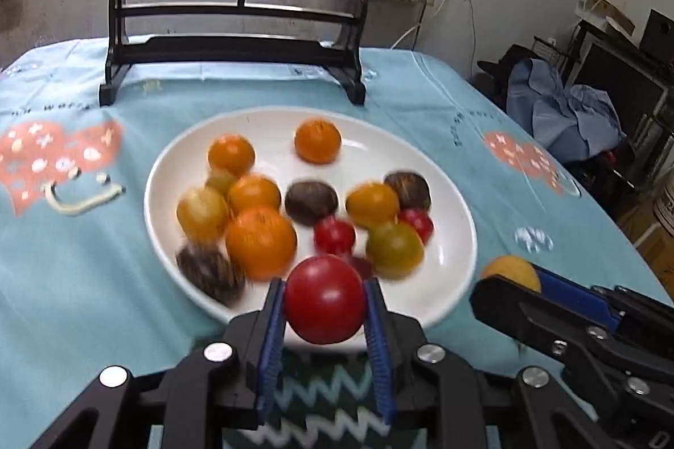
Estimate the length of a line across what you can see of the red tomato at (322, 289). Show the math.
Physical size ~ 3.0 cm
Edges: (315, 254), (333, 343)
Size in pixels = sqrt((333 - 315)**2 + (343 - 254)**2) = 91 px
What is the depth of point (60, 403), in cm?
12.8
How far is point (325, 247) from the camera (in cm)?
23.5
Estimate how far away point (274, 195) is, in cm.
25.0
